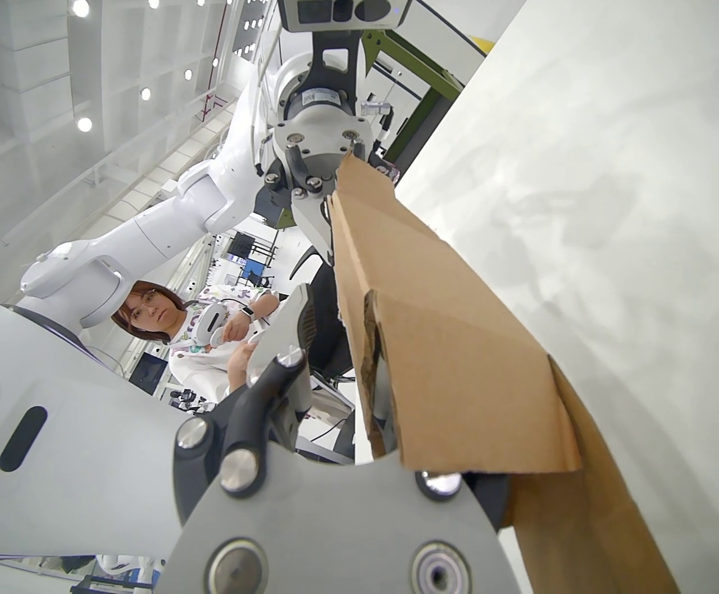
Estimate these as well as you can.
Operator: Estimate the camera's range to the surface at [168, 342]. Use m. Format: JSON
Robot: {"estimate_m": 0.899}
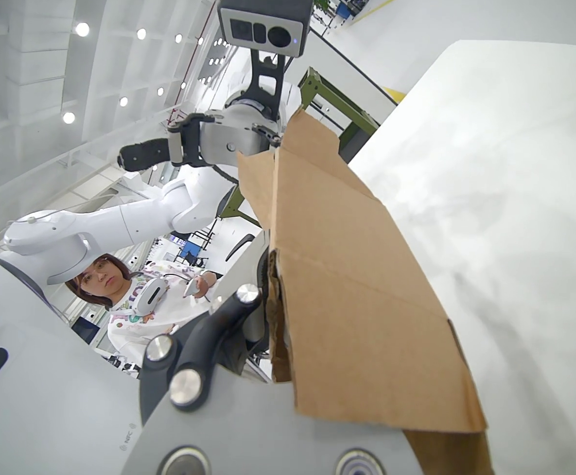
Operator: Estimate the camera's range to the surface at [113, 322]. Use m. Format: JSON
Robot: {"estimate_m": 0.829}
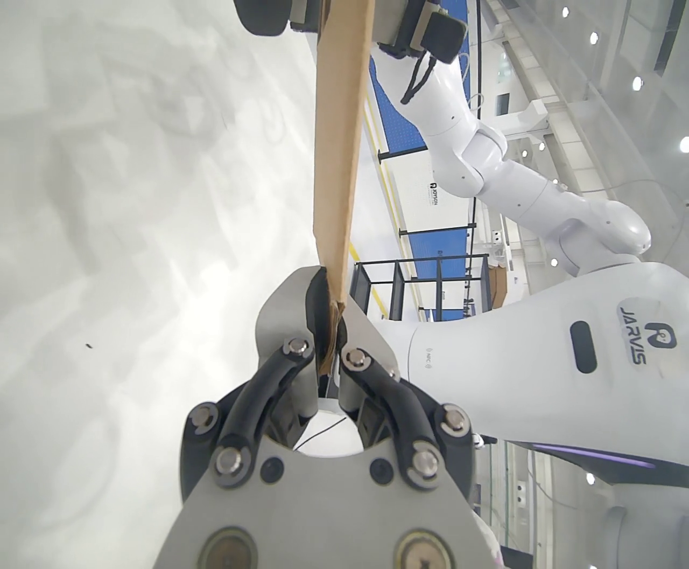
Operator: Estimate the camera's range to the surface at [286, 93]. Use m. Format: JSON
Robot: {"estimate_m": 0.406}
